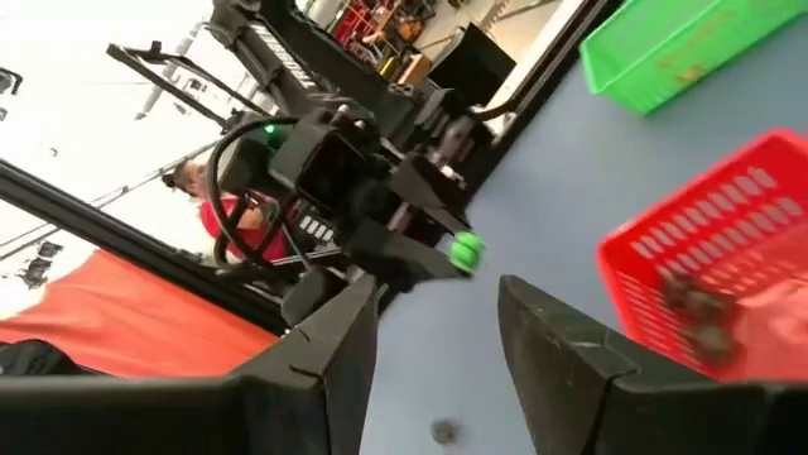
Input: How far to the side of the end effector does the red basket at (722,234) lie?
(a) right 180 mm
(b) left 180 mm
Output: (a) right 180 mm
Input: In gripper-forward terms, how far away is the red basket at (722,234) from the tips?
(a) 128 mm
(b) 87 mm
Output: (a) 128 mm
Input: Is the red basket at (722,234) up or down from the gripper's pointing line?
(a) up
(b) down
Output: (b) down
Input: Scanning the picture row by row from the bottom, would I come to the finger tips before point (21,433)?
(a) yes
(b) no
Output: (b) no
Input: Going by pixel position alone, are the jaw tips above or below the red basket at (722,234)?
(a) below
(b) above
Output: (a) below
